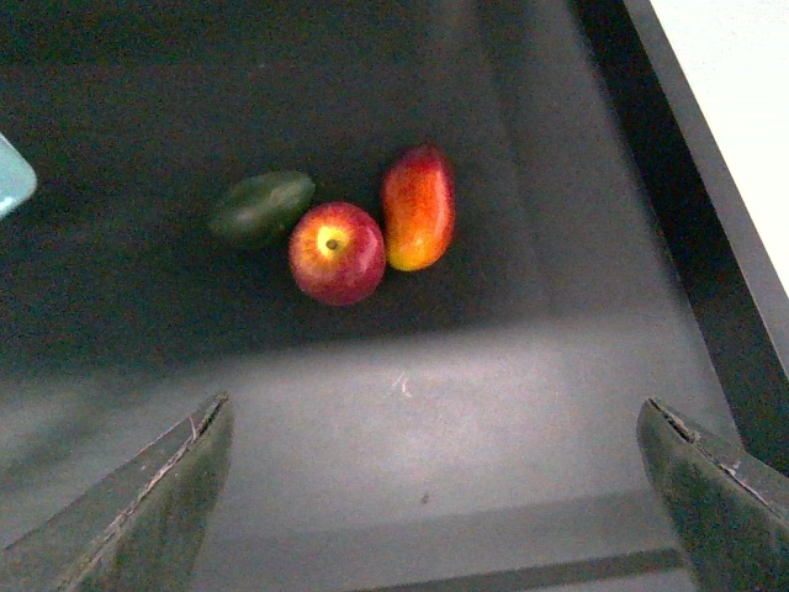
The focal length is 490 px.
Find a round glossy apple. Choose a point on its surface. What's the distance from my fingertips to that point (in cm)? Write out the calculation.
Where the fingertips would meet: pixel (433, 412), depth ~ 10.0 cm
Round glossy apple: pixel (338, 253), depth ~ 36.3 cm
Forward = object depth - fingertip depth = 36.3 - 10.0 = 26.3 cm
Right of the fingertips ~ -5.0 cm
Down from the fingertips ~ -5.8 cm
Total distance = sqrt(forward**2 + right**2 + down**2) = sqrt(26.3**2 + (-5.0)**2 + (-5.8)**2) = 27.4 cm
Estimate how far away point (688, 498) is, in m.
0.084
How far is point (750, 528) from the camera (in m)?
0.071
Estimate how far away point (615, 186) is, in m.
0.459
